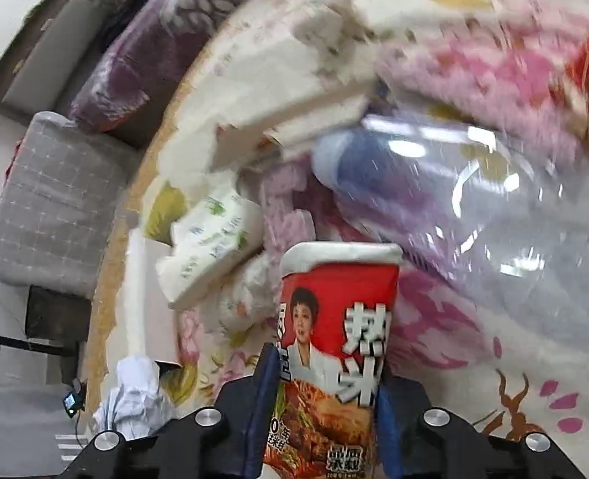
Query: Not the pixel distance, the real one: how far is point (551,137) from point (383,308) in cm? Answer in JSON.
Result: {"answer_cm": 10.7}
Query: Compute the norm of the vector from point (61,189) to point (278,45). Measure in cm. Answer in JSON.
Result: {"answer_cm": 122.9}
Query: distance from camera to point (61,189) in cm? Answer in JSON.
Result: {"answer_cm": 111.3}
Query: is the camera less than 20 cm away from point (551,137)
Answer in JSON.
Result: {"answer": true}
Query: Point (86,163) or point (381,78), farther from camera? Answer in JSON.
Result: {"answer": "point (86,163)"}
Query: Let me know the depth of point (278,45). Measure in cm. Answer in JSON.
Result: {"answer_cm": 28.7}
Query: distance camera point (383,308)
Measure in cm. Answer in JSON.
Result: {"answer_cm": 9.4}
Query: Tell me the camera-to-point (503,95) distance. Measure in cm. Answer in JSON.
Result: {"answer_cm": 13.5}
